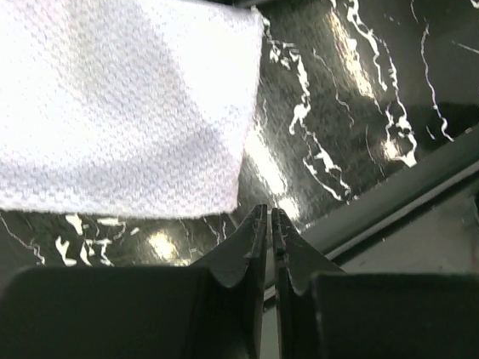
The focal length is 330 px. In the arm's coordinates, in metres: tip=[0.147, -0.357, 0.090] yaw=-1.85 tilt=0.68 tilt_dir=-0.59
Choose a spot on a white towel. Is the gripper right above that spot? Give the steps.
White towel: pixel (129, 82)
Going straight down, the gripper lands at: (241, 177)
Error right in the picture ≈ -0.065 m
Error up in the picture ≈ 0.060 m
Picture right, in the arm's axes = (cos(yaw), sin(yaw)) = (cos(-1.85), sin(-1.85)) = (-0.276, -0.961)
Picture up, in the arm's axes = (-sin(yaw), cos(yaw)) = (0.961, -0.276)
Move = error right * picture right + error up * picture up = -0.065 * (-0.276, -0.961) + 0.060 * (0.961, -0.276) = (0.076, 0.046) m
Goal = tip + move = (0.147, -0.357) + (0.076, 0.046) = (0.223, -0.311) m
Length of the move = sqrt(0.076^2 + 0.046^2) = 0.089 m
Lined up (within 0.02 m)? 0.089 >= 0.02, so no
